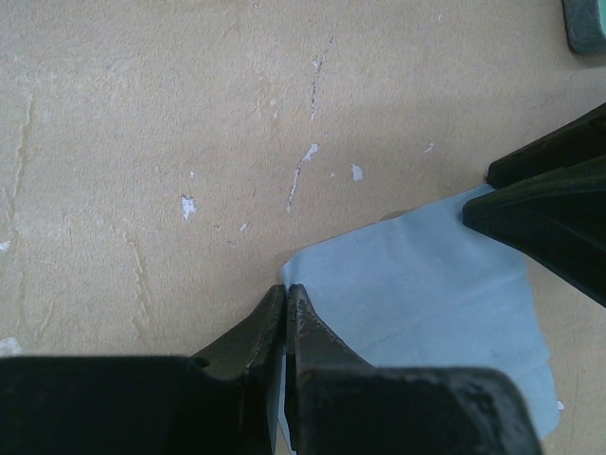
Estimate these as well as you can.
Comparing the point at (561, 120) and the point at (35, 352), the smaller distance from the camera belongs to the point at (35, 352).
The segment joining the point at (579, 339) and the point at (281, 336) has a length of 7.0 inches.
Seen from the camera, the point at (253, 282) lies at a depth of 5.9 inches.
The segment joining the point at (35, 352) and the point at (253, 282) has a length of 3.2 inches.
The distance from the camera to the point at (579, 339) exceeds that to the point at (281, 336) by 3.5 inches.
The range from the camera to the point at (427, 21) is 6.5 inches.
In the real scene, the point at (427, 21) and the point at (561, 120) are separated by 3.4 inches, point to point.
